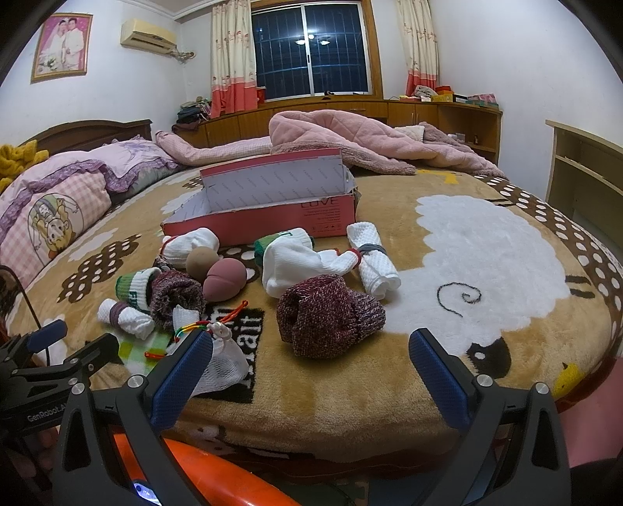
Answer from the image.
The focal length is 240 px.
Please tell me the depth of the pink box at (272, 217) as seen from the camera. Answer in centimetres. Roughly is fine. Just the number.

29

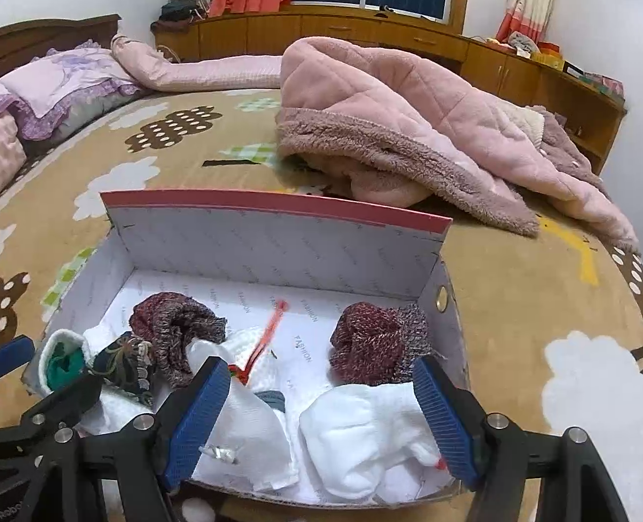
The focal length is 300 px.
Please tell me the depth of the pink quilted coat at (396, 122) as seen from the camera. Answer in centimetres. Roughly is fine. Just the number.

31

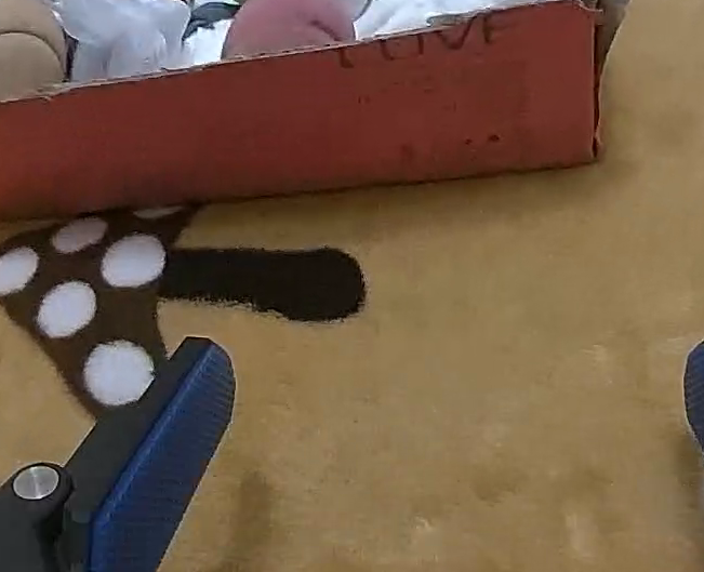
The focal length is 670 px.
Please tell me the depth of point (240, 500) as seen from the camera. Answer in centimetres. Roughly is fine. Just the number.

14

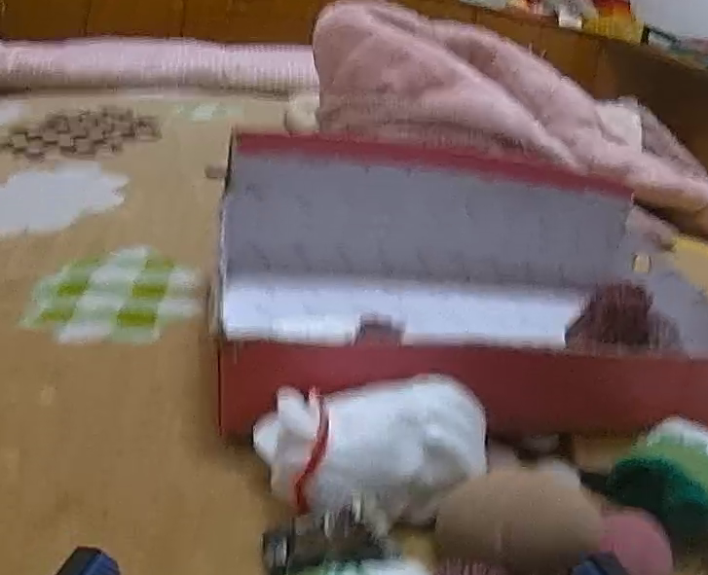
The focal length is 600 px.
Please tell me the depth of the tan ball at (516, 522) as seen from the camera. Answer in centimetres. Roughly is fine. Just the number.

17

